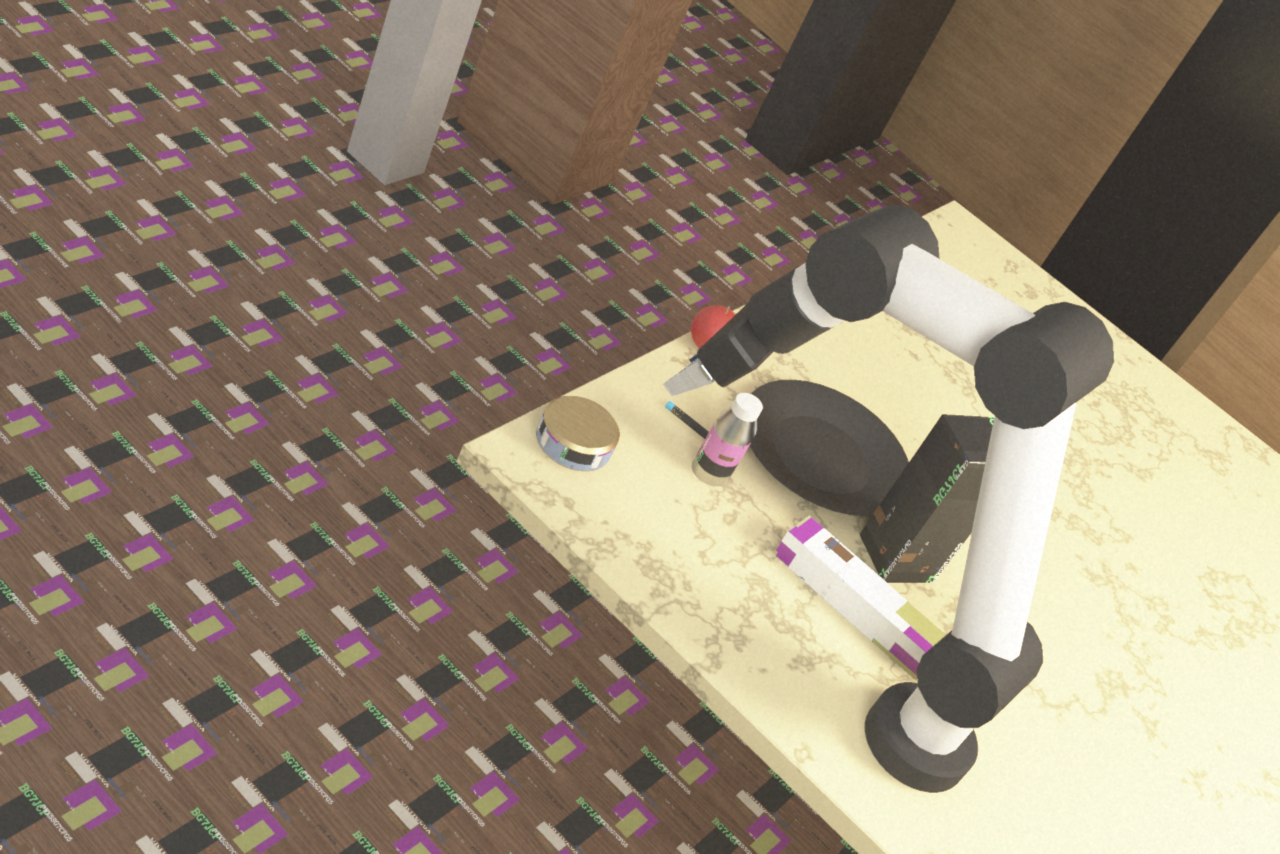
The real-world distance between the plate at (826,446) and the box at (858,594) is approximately 0.8 ft.
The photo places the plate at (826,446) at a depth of 5.9 ft.
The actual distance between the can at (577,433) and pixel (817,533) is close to 0.9 ft.
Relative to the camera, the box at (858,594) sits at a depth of 5.3 ft.
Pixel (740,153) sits 12.8 ft from the camera.
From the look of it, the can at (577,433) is 5.3 ft from the camera.
